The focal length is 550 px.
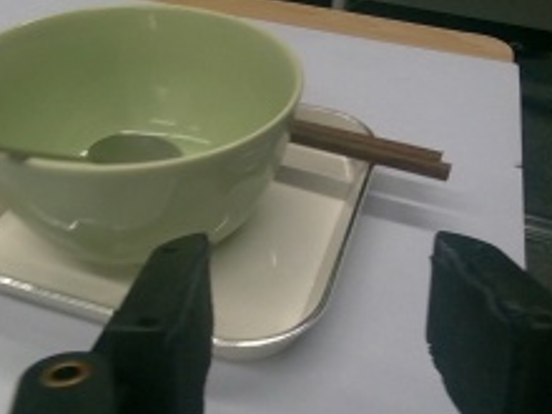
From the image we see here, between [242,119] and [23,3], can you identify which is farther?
[23,3]

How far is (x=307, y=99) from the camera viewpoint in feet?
1.070

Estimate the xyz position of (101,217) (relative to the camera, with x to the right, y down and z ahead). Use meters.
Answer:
(-0.052, 0.003, 0.162)

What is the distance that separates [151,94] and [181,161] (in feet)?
0.367

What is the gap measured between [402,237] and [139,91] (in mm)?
135

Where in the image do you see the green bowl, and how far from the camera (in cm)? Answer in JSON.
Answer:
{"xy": [121, 116], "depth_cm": 25.1}

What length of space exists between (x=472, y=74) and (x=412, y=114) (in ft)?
0.244

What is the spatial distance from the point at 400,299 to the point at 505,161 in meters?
0.120

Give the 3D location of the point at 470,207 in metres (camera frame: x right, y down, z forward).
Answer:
(0.091, 0.000, 0.256)

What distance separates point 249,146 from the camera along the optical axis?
0.165 metres

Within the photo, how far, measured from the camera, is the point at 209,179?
162 mm

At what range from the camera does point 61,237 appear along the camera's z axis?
0.588 ft

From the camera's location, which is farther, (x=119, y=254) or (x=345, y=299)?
(x=345, y=299)

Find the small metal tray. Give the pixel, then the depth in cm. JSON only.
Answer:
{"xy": [297, 279], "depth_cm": 21.0}

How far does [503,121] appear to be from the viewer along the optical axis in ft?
1.042

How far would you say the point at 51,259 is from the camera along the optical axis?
212 millimetres

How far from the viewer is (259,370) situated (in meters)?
0.181

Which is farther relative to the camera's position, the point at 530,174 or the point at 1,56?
the point at 530,174

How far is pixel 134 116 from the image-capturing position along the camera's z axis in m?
0.253
